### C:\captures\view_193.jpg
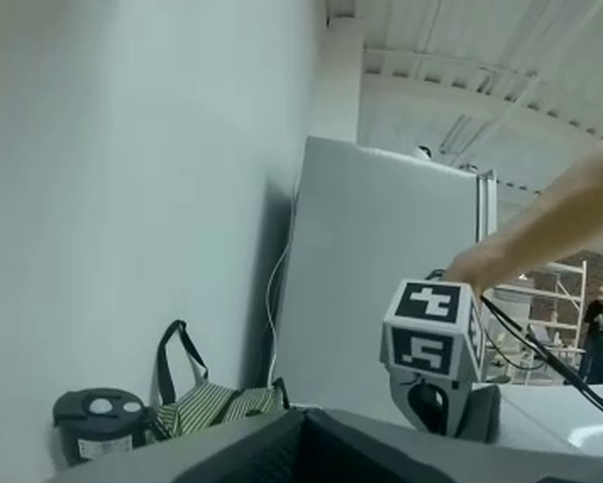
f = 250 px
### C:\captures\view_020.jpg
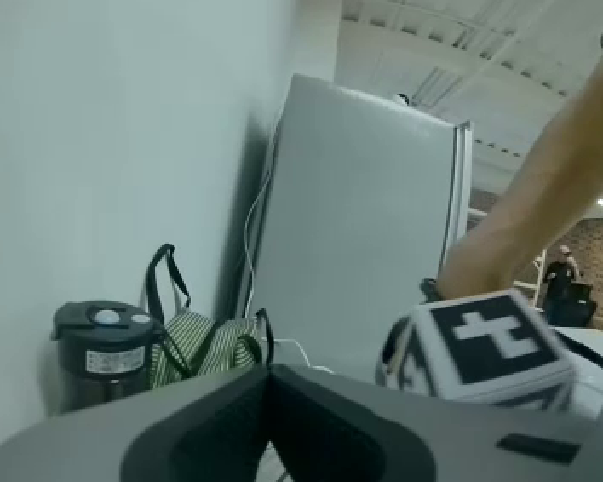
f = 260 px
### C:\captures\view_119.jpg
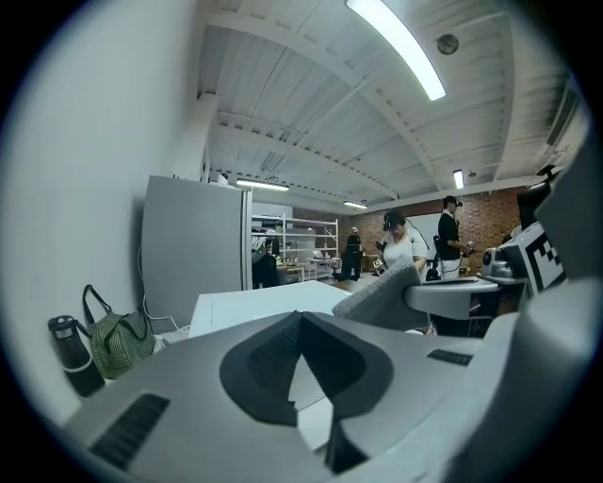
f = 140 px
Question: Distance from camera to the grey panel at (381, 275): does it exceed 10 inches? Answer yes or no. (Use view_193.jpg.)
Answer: Yes.

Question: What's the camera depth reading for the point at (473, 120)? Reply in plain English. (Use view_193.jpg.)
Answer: The distance from the camera to the point at (473, 120) is 108.7 inches.

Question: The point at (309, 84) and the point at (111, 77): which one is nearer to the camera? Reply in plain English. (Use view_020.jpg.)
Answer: Of the two, the point at (309, 84) and the point at (111, 77), the one nearest the camera is the point at (111, 77).

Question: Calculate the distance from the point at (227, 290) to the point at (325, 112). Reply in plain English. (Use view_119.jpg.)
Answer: The direct distance between the point at (227, 290) and the point at (325, 112) works out to 109.2 inches.

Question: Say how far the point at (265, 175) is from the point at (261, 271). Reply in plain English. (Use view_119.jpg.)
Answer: The distance from the point at (265, 175) to the point at (261, 271) is 132.9 inches.

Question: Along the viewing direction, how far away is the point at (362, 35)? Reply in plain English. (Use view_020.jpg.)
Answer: The image puts the point at (362, 35) at a depth of 88.2 inches.

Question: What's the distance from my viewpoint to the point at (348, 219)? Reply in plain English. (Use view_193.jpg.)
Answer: The point at (348, 219) is at a depth of 29.3 inches.

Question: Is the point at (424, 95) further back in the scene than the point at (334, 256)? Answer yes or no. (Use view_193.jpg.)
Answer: Yes.

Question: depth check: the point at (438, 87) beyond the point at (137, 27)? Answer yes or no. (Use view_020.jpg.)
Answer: Yes.

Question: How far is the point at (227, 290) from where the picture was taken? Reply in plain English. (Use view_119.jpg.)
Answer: In camera coordinates, the point at (227, 290) has a depth of 33.4 inches.

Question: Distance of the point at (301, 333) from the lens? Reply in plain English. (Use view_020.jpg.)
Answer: The camera sees the point at (301, 333) at a depth of 29.8 inches.

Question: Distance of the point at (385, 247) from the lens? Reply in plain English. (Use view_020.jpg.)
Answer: The camera is separated from the point at (385, 247) by 31.3 inches.

